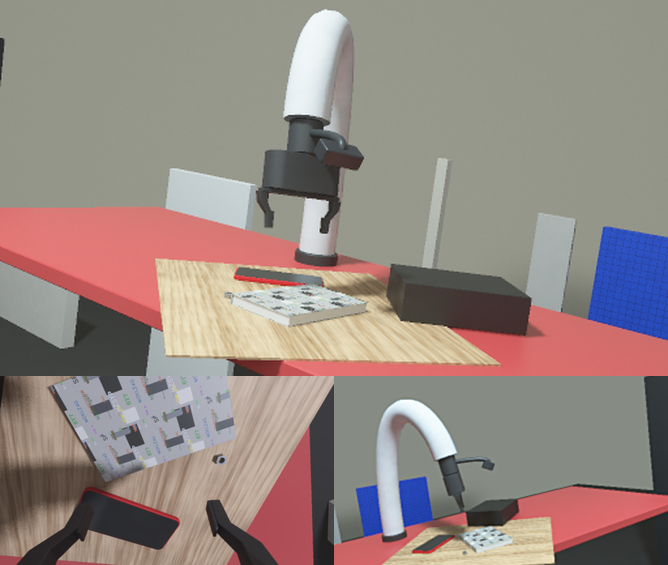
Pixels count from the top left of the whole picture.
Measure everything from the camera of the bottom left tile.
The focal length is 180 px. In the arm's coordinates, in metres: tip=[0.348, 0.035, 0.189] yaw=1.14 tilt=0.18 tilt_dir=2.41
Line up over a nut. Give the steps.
Nut: at (222, 461)
Where the gripper would land: (149, 459)
Gap right in the image: about 0.099 m
Gap up in the image: about -0.013 m
Image right, in the arm's axes = (cos(yaw), sin(yaw)) = (cos(1.14), sin(1.14)) = (0.418, 0.909)
Image up, in the arm's axes = (-sin(yaw), cos(yaw)) = (-0.909, 0.418)
Move = gap right * image right + gap up * image up = 0.099 * (0.418, 0.909) + (-0.013) * (-0.909, 0.418) = (0.053, 0.085) m
Target = tip + move = (0.348, 0.035) + (0.053, 0.085) = (0.401, 0.120) m
Distance to move = sqrt(0.053^2 + 0.085^2) = 0.100 m
Lined up already (within 0.02 m)? 0.100 >= 0.02, so no
